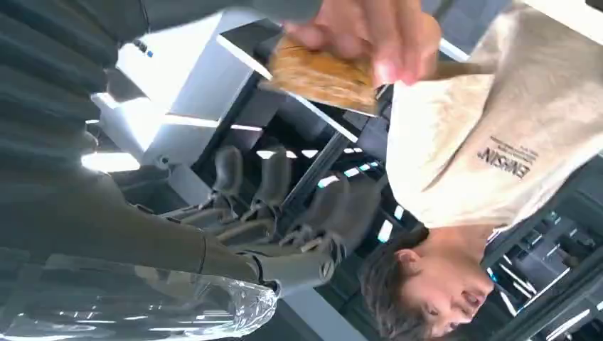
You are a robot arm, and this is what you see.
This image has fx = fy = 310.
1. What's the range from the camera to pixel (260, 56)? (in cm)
91.3 centimeters
